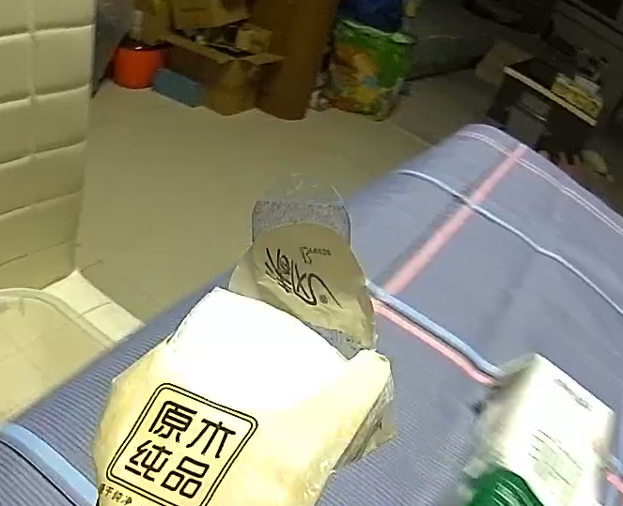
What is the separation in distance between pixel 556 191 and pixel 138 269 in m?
1.126

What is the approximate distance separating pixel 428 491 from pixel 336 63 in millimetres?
2593

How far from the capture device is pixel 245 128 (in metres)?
2.242

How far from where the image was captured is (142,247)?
149.0cm

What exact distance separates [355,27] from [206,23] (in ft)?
2.429

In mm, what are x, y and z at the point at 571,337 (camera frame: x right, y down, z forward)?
(160, 42, 326)

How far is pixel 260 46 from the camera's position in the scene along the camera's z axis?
7.363ft

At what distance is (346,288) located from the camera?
12.2 centimetres

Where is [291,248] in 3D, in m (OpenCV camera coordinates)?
(-0.004, -0.001, 0.127)

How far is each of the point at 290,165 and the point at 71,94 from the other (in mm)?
1598

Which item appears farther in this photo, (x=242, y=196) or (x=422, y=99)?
(x=422, y=99)

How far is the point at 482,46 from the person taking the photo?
4374 mm

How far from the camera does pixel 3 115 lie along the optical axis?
1.535 feet

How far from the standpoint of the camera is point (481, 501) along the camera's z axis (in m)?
0.158

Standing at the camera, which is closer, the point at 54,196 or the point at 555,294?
the point at 555,294

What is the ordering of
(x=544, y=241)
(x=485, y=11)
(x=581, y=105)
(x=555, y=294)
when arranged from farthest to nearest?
(x=485, y=11), (x=581, y=105), (x=544, y=241), (x=555, y=294)

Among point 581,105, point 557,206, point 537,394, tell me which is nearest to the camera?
point 537,394

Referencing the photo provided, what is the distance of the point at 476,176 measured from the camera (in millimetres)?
466

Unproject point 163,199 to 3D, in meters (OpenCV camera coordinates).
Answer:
(-0.434, -0.167, 1.692)

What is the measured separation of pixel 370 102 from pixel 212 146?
0.964 meters

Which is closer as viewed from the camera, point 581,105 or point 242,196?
point 242,196

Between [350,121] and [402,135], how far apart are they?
10.39 inches

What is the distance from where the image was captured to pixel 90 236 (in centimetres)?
147.0
